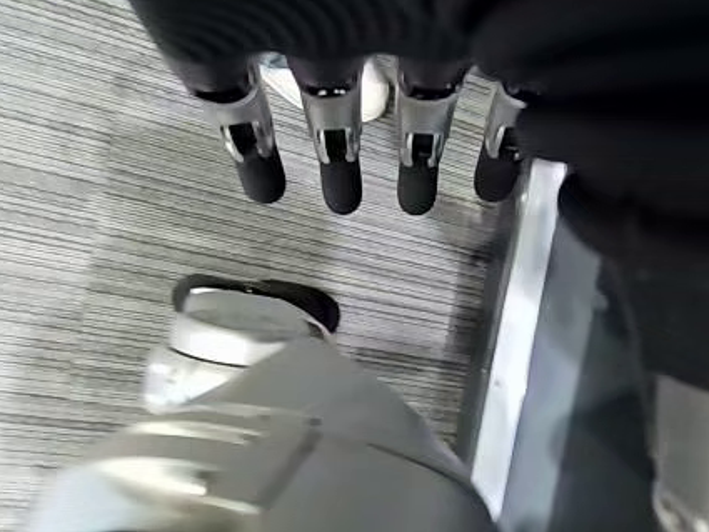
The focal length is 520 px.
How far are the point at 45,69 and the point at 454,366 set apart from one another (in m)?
0.544

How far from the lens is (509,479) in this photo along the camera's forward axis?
53.9 centimetres

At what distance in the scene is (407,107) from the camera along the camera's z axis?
0.141 m

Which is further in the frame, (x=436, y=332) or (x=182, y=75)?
(x=436, y=332)

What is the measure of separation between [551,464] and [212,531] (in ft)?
1.836

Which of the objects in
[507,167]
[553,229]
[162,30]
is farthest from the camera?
[553,229]

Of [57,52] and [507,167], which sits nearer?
[507,167]

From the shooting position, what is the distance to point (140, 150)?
23.08 inches

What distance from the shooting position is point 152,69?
1.939ft

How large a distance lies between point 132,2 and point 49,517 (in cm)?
8.4

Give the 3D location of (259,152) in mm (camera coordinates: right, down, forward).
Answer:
(-28, -33, 166)

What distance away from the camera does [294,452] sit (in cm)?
11.0

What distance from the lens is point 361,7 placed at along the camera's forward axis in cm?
7.9

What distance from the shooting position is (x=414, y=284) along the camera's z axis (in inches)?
26.00

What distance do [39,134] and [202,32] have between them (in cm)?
55.7

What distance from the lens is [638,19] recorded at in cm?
4.8

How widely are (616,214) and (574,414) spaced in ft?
1.891

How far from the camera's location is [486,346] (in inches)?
22.11

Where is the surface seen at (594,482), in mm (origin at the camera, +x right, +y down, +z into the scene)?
(285, 258, 573)

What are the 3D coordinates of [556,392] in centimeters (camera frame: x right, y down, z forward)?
(22.6, 14.2, 55.4)

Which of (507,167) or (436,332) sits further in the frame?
(436,332)

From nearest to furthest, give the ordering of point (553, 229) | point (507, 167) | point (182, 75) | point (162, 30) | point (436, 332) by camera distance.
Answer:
point (162, 30) → point (182, 75) → point (507, 167) → point (553, 229) → point (436, 332)

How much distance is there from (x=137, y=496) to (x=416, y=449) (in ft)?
0.214
